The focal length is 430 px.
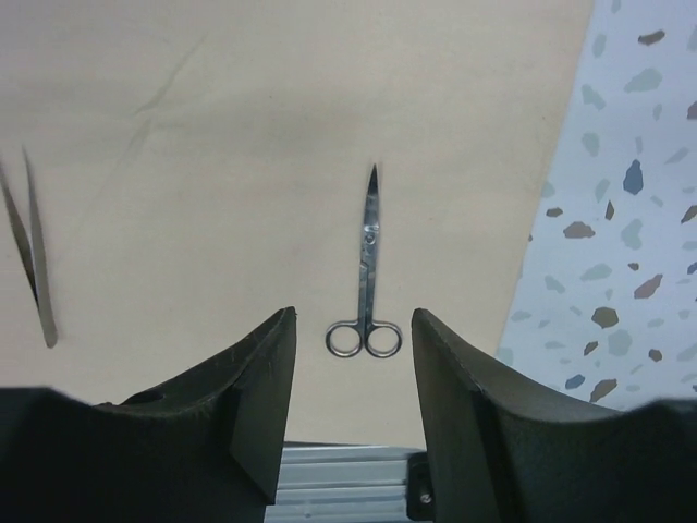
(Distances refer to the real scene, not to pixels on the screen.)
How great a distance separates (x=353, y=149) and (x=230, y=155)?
7.1 cm

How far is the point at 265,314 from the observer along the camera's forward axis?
28.7cm

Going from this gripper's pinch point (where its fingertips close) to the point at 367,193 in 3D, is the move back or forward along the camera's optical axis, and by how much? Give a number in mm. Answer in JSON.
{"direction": "forward", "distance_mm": 107}

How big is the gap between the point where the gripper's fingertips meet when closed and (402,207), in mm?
128

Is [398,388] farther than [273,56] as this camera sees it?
Yes

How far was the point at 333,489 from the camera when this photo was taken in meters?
0.36

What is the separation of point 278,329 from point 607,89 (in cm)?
23.5

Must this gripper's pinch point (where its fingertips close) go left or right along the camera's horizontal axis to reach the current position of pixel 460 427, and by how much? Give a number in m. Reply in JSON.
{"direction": "right", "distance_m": 0.021}

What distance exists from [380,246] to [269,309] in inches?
3.37

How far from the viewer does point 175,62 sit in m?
0.22

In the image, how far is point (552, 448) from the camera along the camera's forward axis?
0.159 feet

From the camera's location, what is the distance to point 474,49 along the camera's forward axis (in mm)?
227

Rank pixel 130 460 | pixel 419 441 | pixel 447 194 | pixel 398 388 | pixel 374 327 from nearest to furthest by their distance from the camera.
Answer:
pixel 130 460 → pixel 447 194 → pixel 374 327 → pixel 398 388 → pixel 419 441

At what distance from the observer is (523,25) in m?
0.22

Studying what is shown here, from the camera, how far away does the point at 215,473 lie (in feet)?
0.21

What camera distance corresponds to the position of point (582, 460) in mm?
44

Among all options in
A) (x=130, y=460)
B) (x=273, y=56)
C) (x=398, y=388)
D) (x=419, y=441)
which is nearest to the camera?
(x=130, y=460)

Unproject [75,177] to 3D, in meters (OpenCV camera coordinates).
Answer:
(-0.164, -0.053, 0.247)

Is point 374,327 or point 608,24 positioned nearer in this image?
point 608,24

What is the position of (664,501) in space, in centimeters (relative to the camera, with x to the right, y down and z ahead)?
(2.4, 1.8, 3.3)

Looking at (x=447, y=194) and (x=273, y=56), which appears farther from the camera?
(x=447, y=194)

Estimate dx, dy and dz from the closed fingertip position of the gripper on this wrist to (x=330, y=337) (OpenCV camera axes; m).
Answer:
(-0.017, 0.030, 0.147)

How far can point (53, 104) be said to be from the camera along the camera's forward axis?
0.756 ft

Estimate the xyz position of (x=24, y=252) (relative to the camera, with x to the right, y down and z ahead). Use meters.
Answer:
(-0.207, -0.010, 0.263)

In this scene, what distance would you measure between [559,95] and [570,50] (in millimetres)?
23

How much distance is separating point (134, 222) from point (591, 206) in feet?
0.93

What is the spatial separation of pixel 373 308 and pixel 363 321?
1.2 centimetres
